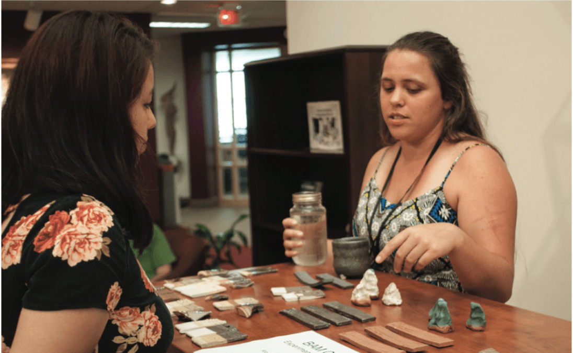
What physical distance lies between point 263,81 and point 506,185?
1.73 meters

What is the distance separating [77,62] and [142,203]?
26 centimetres

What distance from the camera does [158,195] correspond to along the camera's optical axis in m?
7.80

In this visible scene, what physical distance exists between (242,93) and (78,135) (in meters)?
9.64

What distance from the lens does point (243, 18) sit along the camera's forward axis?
8102 millimetres

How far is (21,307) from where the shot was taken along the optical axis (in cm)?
81

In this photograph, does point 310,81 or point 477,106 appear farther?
point 310,81

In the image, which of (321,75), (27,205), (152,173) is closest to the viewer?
(27,205)

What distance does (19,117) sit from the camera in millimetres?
878

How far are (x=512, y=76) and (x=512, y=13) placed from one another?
0.25 meters

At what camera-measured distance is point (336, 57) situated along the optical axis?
7.97ft

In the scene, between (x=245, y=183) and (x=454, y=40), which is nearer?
(x=454, y=40)

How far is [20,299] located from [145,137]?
1.10 ft

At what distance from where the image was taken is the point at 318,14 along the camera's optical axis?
330 cm

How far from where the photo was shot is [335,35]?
10.4 ft

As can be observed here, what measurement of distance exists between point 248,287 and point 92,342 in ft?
2.17

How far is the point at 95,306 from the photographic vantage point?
2.58 ft

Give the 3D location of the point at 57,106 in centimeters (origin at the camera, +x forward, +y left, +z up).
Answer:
(86, 36, 11)

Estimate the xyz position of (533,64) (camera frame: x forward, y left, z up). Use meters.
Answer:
(2.17, -0.97, 0.44)

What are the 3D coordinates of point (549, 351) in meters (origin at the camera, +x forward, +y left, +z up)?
(0.93, -0.44, -0.29)

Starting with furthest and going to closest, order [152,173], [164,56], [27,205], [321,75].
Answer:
[164,56]
[152,173]
[321,75]
[27,205]

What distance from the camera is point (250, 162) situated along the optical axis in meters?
3.01
